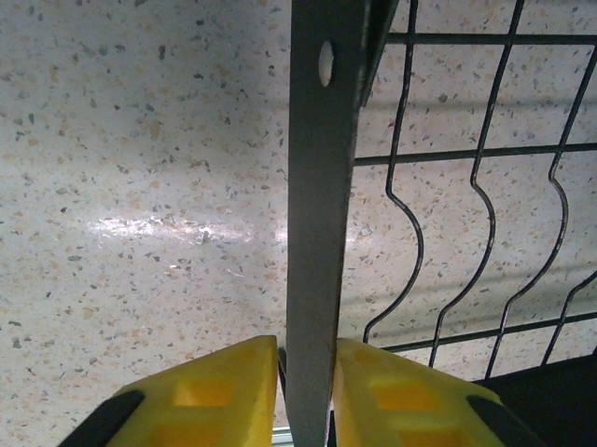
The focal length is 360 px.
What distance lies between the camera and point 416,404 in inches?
2.73

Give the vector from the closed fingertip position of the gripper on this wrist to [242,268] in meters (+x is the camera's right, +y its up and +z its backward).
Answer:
(-0.025, 0.015, -0.062)

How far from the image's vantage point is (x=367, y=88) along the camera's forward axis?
0.061 metres

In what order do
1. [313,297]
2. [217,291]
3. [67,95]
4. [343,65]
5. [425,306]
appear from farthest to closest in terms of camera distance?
[425,306] → [217,291] → [67,95] → [313,297] → [343,65]

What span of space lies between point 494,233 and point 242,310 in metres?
0.129

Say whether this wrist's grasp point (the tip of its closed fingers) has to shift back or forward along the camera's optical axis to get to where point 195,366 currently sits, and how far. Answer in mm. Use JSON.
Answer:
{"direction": "back", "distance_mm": 20}

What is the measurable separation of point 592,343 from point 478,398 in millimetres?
252

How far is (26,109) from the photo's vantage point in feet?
0.368

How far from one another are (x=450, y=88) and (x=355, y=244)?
0.243 feet

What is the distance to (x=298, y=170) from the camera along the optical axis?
0.093 m

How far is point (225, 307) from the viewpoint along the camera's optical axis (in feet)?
0.531

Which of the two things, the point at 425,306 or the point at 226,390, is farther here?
the point at 425,306

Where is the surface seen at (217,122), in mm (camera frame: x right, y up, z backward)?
(-28, 35, -127)

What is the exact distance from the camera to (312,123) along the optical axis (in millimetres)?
80

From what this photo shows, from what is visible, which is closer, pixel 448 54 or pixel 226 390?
pixel 226 390

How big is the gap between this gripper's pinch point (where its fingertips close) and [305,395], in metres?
0.026

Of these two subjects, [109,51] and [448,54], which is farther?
[448,54]

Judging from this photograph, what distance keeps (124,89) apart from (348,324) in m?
0.142

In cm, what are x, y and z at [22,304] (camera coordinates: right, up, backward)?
(-10.7, -3.2, -13.9)

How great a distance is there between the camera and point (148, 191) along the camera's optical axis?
132mm

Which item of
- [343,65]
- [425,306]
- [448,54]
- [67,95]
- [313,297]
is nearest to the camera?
[343,65]

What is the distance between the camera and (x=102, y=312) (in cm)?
14.9

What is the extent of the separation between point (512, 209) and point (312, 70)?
144mm

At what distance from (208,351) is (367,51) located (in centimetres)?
15.3

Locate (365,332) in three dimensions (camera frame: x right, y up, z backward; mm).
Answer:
(35, -57, -189)

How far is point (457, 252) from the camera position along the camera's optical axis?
0.588 feet

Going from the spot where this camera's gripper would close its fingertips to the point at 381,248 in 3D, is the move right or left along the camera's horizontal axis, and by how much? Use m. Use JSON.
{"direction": "right", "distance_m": 0.037}
